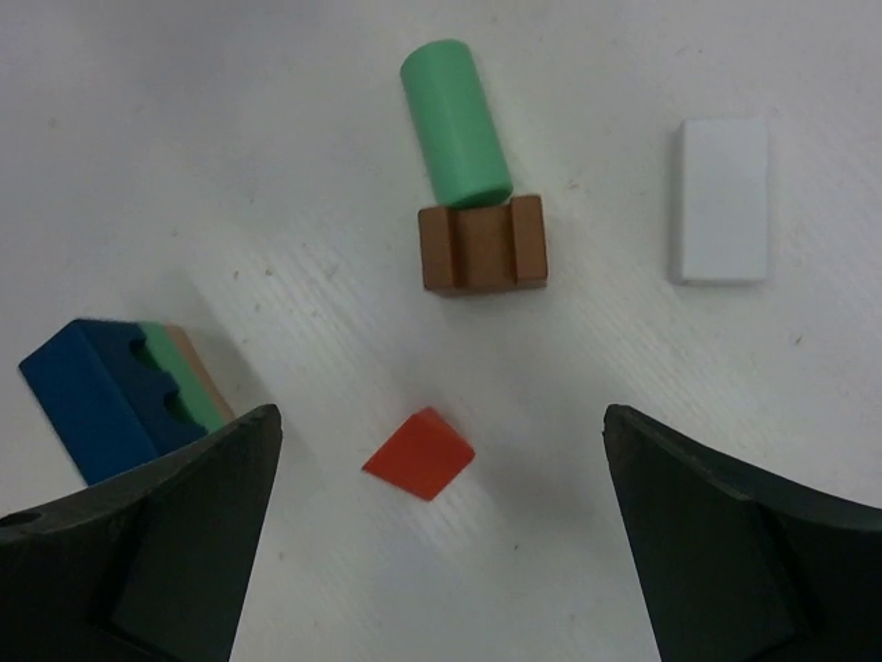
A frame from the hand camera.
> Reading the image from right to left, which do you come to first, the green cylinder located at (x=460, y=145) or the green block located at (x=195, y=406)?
the green cylinder
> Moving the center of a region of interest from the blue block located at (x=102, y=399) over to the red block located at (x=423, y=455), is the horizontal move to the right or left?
right
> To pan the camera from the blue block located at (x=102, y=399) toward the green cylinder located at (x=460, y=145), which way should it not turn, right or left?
left
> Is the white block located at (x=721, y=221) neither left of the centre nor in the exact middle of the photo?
yes
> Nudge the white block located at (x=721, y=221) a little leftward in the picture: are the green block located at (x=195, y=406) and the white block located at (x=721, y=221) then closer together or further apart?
closer together
